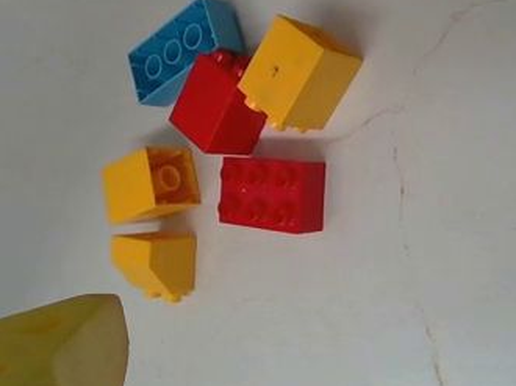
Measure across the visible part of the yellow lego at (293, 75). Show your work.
Actual size: about 4.3 cm
Opposite edges: (255, 53), (338, 102)
Size in the image = sqrt((338 - 255)^2 + (102 - 53)^2) = 96 px
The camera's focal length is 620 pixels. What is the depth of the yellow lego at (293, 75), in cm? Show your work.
Depth = focal length * actual size / size in the image = 620 * 4.3 / 96 = 27.8 cm
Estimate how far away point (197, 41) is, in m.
0.318
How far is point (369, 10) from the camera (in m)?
0.277
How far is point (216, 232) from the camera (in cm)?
31.9
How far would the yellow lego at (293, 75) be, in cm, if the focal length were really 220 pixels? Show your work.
Depth = focal length * actual size / size in the image = 220 * 4.3 / 96 = 9.9 cm
